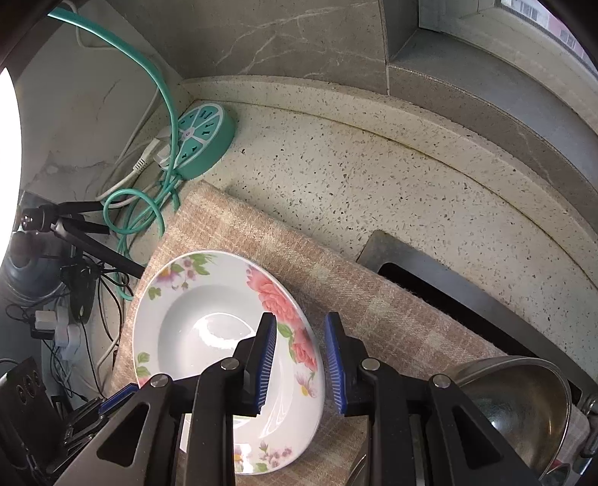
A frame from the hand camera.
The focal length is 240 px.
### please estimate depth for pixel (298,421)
4.6 inches.

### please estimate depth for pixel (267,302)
5.8 inches.

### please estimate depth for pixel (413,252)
7.1 inches.

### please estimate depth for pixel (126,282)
10.2 inches.

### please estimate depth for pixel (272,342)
3.9 inches.

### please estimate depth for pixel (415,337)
5.4 inches.

